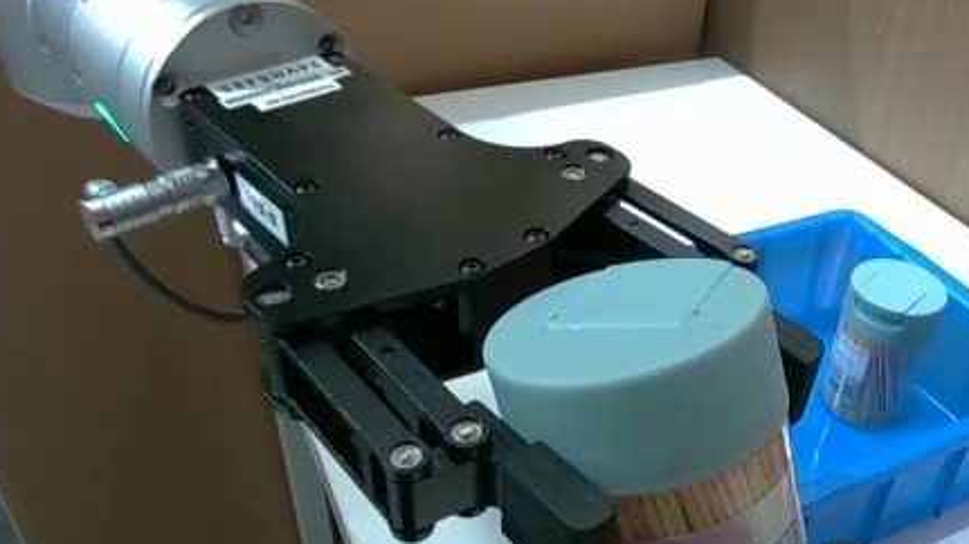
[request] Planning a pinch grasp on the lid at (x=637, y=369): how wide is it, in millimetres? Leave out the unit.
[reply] 45
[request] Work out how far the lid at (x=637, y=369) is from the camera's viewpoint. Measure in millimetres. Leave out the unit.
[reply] 129
